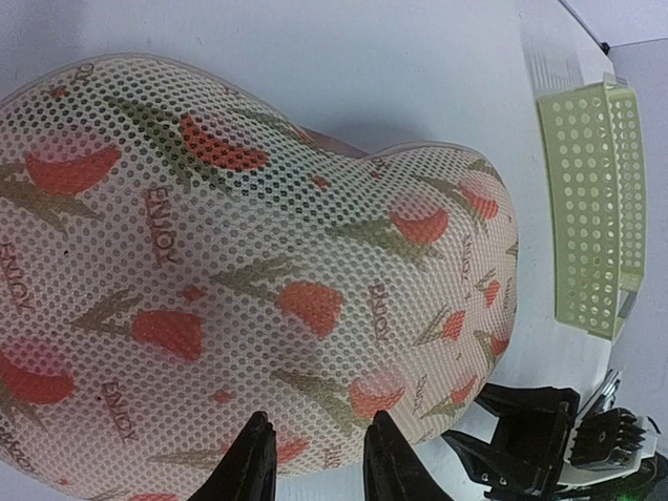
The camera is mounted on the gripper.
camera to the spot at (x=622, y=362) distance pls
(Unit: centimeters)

62 cm

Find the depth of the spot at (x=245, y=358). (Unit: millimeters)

107 mm

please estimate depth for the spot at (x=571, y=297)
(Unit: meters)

0.35 m

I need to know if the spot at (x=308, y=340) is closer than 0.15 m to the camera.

yep

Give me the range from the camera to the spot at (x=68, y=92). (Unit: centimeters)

8 cm

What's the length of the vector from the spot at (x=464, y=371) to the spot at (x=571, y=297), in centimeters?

27 cm

